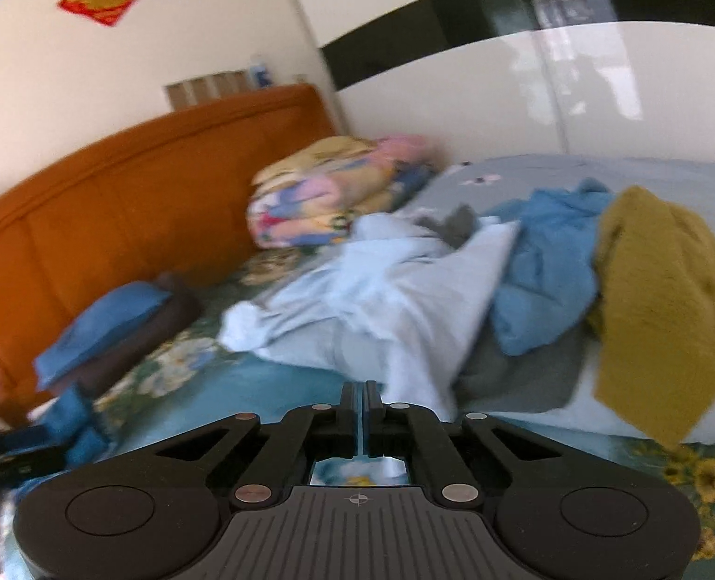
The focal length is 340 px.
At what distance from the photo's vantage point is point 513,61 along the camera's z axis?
1122mm

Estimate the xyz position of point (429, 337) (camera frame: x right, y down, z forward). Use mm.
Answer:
(56, 37, 266)

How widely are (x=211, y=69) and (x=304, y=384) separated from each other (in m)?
1.430

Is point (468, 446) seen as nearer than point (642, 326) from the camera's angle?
Yes

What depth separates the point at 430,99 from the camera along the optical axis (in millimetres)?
1447

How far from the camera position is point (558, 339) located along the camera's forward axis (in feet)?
0.825

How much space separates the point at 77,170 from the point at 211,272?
57.4 cm

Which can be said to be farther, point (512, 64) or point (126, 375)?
point (512, 64)

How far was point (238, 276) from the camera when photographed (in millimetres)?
1045

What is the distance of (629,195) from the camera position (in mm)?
227

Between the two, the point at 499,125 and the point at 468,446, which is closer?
the point at 468,446

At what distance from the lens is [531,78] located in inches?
44.10

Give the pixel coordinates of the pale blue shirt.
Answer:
(385, 309)

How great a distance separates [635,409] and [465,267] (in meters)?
0.202

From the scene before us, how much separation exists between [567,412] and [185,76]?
62.21 inches

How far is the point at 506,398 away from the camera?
0.256 m

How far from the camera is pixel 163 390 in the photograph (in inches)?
22.76

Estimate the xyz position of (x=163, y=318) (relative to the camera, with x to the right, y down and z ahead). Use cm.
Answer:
(-47.6, 6.4, 76.2)
